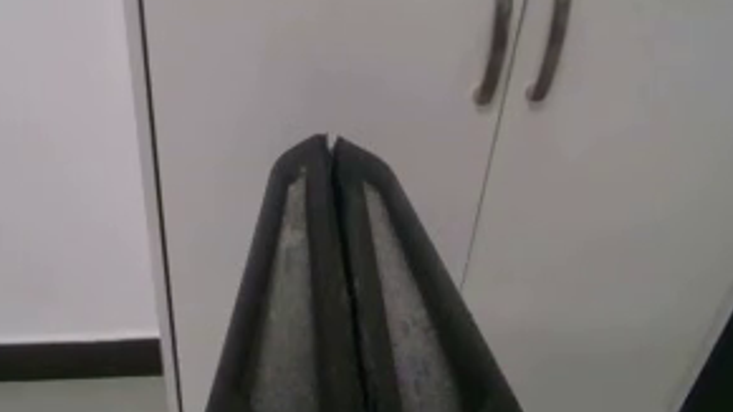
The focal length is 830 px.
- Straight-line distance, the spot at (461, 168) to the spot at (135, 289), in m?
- 0.540 metres
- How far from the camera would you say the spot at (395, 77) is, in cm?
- 53.9 centimetres
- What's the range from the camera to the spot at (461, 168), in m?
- 0.601 metres
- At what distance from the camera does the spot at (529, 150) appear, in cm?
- 60.4 centimetres
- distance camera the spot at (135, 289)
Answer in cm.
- 99.2 centimetres
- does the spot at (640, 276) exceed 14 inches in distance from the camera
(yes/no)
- Yes
